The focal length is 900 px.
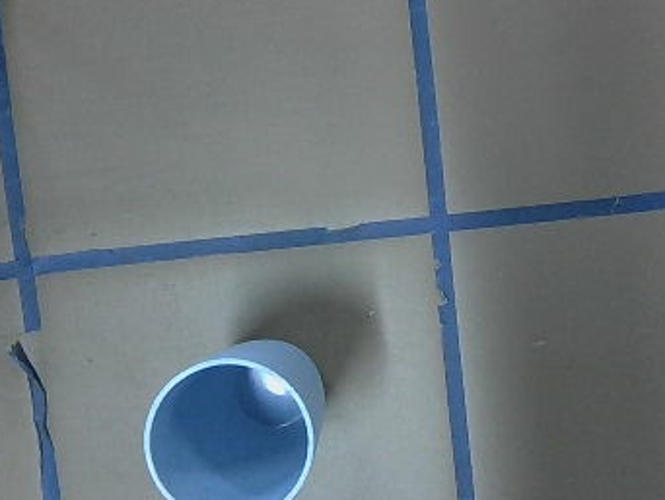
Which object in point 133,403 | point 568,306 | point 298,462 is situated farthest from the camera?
point 133,403

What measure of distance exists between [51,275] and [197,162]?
10.8 cm

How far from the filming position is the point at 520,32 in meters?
0.493

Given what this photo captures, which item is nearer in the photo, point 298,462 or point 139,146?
point 298,462

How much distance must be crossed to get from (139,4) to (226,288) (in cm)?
17.0

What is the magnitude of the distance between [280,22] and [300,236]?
0.122 metres

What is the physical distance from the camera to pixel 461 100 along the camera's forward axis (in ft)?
1.644

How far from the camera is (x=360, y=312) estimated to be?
1.716 feet

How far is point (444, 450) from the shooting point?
1.722ft

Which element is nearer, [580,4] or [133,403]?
[580,4]

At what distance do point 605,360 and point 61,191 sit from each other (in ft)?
1.077

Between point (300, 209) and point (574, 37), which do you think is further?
point (300, 209)

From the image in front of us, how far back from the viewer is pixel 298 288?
52.7 cm

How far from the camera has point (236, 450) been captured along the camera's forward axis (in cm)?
50.2

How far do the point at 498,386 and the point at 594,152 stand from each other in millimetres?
145

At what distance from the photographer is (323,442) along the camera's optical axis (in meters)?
0.535

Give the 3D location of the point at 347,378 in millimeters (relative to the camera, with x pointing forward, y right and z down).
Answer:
(529, 9, 74)

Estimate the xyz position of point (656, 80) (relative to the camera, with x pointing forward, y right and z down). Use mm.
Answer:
(485, 181, -95)

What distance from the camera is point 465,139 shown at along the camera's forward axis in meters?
0.503

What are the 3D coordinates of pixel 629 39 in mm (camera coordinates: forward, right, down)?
(485, 166, -118)

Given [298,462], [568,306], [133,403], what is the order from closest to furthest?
1. [298,462]
2. [568,306]
3. [133,403]

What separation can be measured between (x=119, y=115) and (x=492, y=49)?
0.217 metres

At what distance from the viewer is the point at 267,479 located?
47.2cm
